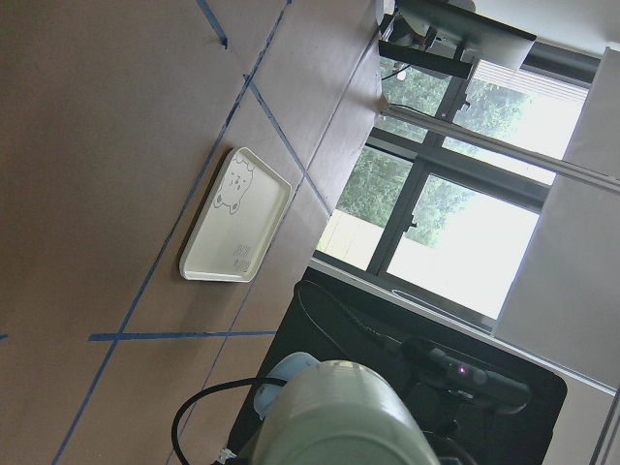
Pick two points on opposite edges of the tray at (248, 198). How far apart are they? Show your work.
True span ≈ 22.3 cm
Edges: (212, 280), (264, 163)
Span in the image = √((264 - 212)² + (280 - 163)²) = 128 px
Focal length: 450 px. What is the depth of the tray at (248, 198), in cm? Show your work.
Depth = focal length · true span / span in the image = 450 · 22.3 / 128 = 78.4 cm
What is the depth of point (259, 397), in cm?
45.7
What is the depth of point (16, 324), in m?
0.43
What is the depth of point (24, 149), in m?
0.36
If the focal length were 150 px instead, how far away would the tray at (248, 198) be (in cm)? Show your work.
Depth = focal length · true span / span in the image = 150 · 22.3 / 128 = 26.1 cm
